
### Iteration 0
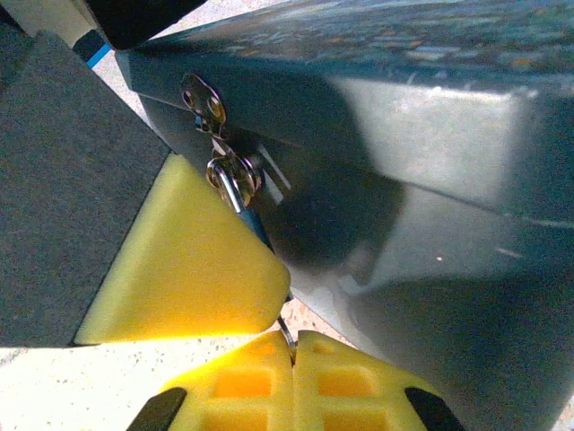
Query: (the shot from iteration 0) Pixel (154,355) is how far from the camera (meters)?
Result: 0.209 metres
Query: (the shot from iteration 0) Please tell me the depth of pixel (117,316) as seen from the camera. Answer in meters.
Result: 0.054 metres

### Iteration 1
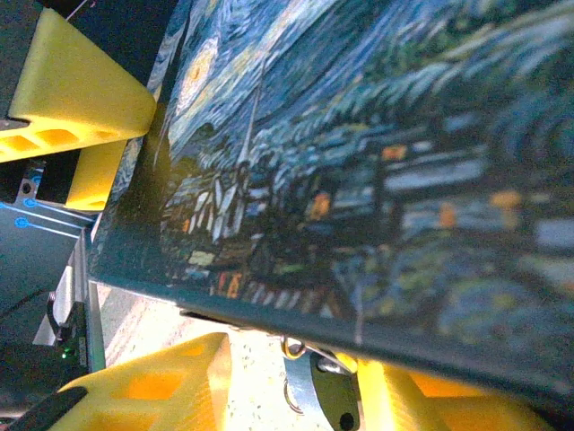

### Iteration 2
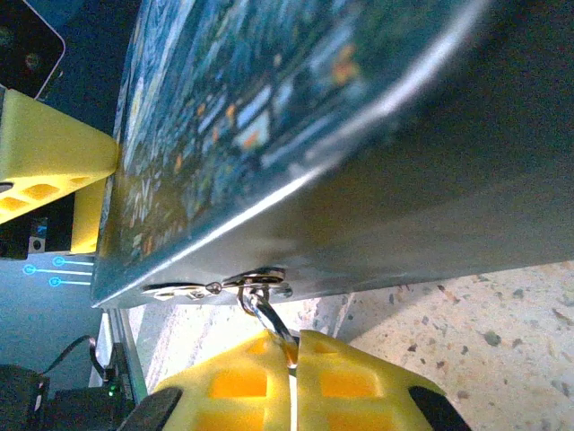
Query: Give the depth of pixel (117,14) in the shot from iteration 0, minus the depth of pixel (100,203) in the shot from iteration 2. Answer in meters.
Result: -0.091 metres

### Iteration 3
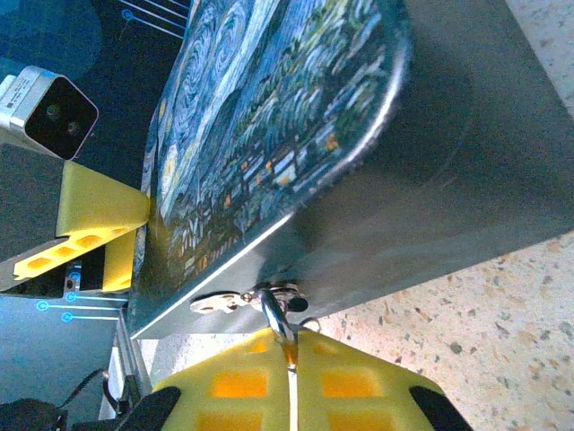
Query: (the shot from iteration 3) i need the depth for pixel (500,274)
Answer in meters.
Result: 0.099 metres

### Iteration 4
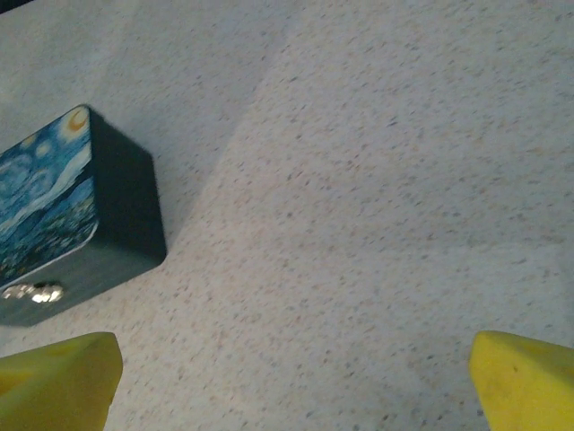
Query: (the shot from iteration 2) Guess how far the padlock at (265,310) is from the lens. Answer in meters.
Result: 0.088 metres
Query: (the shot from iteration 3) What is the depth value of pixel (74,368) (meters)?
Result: 0.633 metres
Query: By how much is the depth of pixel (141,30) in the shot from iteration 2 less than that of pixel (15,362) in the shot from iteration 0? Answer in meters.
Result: 0.131 metres
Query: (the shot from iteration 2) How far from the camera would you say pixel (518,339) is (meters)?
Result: 0.077 metres
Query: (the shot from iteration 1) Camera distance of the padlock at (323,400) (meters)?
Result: 0.099 metres
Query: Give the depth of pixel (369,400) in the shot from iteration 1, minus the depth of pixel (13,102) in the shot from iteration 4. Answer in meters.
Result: -0.399 metres
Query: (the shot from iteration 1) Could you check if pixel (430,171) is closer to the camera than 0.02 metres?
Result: No
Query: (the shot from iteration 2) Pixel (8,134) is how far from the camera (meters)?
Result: 0.119 metres
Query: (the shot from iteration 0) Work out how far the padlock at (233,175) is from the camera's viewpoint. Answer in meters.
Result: 0.092 metres
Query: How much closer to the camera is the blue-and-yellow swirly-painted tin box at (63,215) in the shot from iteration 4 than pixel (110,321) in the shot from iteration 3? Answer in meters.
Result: 0.412 metres
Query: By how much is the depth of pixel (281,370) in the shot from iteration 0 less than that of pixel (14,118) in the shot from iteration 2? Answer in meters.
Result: 0.051 metres
